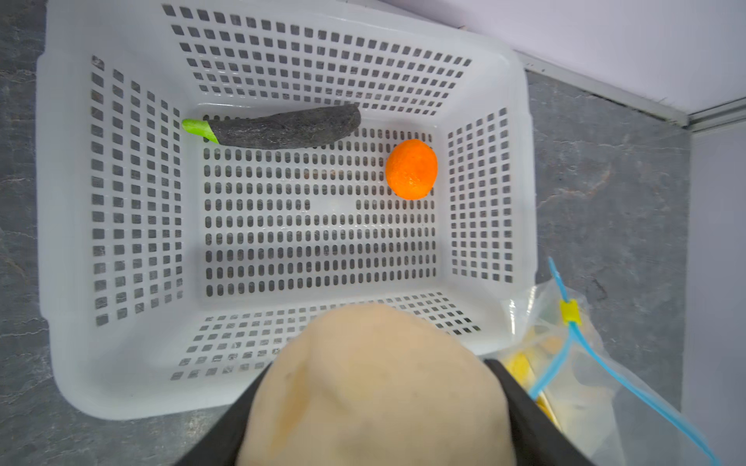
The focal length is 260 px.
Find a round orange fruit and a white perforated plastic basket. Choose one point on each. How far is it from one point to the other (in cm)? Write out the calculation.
Round orange fruit: pixel (413, 159), depth ~ 27.3 cm
White perforated plastic basket: pixel (203, 245), depth ~ 25.9 cm
Offset across the image ~ 22.5 cm
Depth offset = 27.3 - 25.9 = 1.4 cm
Distance = sqrt(offset across the image**2 + depth offset**2) = sqrt(22.5**2 + 1.4**2) = 22.5 cm
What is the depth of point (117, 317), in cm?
18.0
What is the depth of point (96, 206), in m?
0.170
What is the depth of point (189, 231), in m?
0.251
